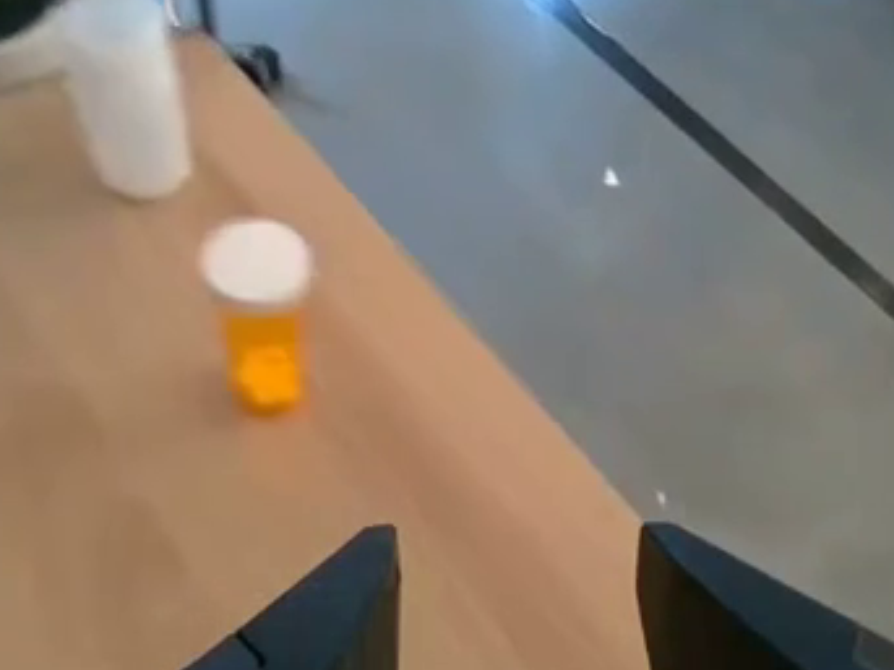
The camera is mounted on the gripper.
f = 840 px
Input: Listing them left to right as the camera sees them, which should I name first, the white bottle at (x=113, y=22) or the orange-yellow bottle at (x=259, y=259)?
Output: The white bottle.
Input: A vertical partition drawn in the image halfway between the white bottle at (x=113, y=22) and the orange-yellow bottle at (x=259, y=259) splits the picture in two. Which part holds the orange-yellow bottle at (x=259, y=259): right or left?
Output: Right.
